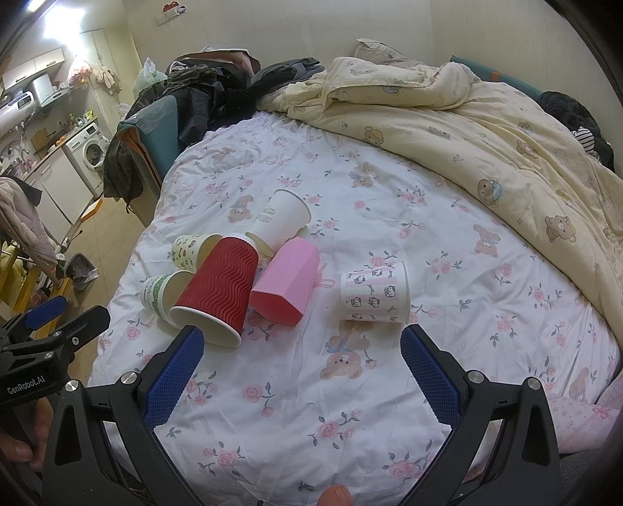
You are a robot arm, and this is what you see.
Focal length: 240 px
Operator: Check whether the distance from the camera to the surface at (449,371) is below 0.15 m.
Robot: yes
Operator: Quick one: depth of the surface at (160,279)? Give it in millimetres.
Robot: 264 mm or so.
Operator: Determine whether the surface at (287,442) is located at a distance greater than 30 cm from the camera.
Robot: no
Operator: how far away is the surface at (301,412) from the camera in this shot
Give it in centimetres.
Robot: Approximately 20.3 cm.
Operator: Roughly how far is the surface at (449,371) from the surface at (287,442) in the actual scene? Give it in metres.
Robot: 0.187 m
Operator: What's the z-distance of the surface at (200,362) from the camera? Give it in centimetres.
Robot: The surface at (200,362) sits about 25.2 cm away.
